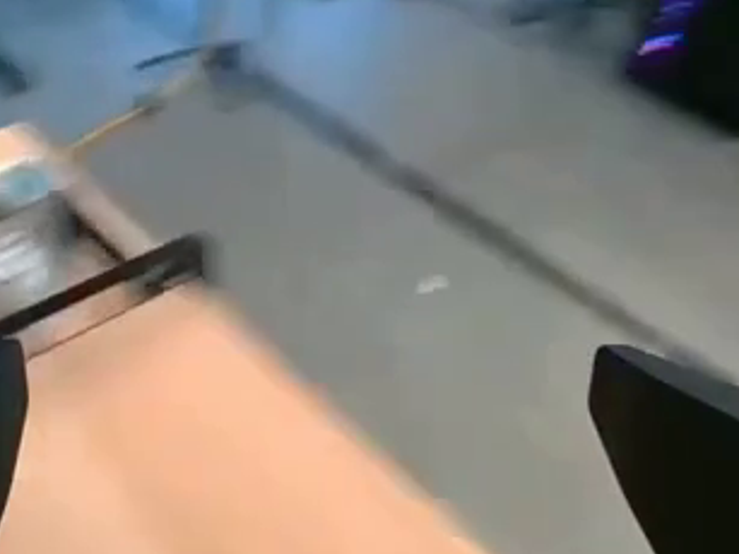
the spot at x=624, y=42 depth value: 310.3cm
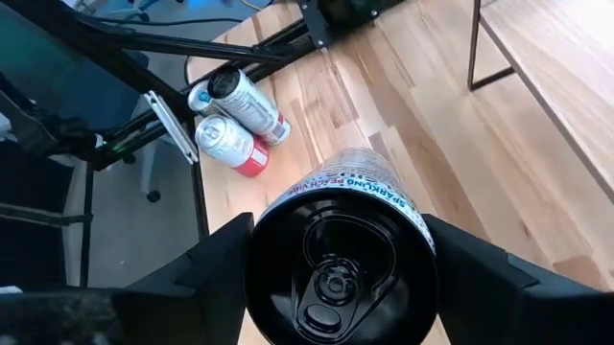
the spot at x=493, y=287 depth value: 6.6cm
